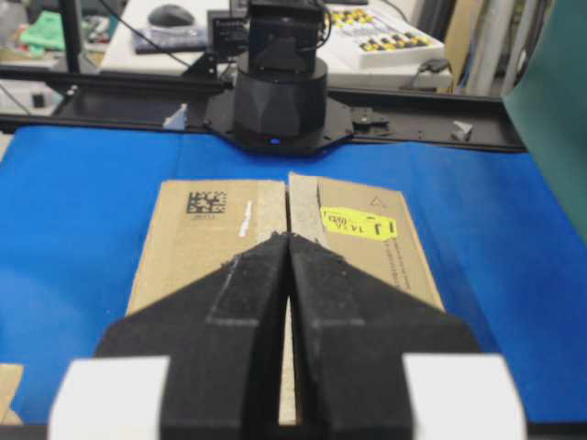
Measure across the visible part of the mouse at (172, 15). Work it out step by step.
True size ≈ 8.5 cm
Edges: (149, 15), (192, 15)
Size in pixels = 192 − 149 = 43 px
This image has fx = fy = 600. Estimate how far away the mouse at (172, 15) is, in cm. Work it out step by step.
Depth = focal length × true size / size in pixels = 600 × 8.5 / 43 = 118.6 cm
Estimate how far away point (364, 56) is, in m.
1.161
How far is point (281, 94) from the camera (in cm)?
74.2
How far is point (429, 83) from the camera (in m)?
1.217
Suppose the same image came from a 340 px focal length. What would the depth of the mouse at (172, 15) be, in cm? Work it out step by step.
Depth = focal length × true size / size in pixels = 340 × 8.5 / 43 = 67.2 cm
